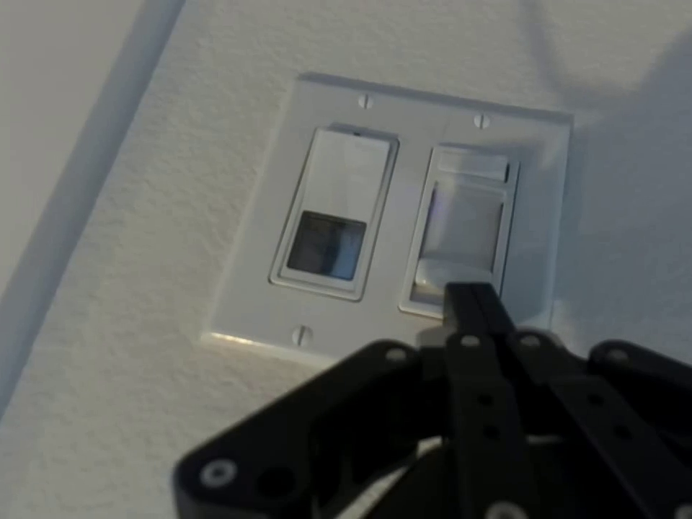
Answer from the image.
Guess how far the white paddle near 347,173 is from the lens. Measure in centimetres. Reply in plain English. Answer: By my estimate, the white paddle near 347,173 is 19.5 cm from the camera.
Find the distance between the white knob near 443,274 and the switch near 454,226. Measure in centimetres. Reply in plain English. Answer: The actual distance between the white knob near 443,274 and the switch near 454,226 is close to 1.9 cm.
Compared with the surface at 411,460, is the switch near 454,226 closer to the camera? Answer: no
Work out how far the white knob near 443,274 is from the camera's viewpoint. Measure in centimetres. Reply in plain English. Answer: Relative to the camera, the white knob near 443,274 sits at a depth of 17.8 cm.
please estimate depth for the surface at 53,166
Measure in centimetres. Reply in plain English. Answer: Relative to the camera, the surface at 53,166 sits at a depth of 19.8 cm.
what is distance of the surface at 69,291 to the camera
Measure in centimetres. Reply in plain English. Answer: Seen from the camera, the surface at 69,291 lies at a depth of 19.2 cm.
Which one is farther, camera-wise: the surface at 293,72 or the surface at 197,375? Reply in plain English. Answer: Of the surface at 293,72 and the surface at 197,375, the one sitting further away is the surface at 293,72.
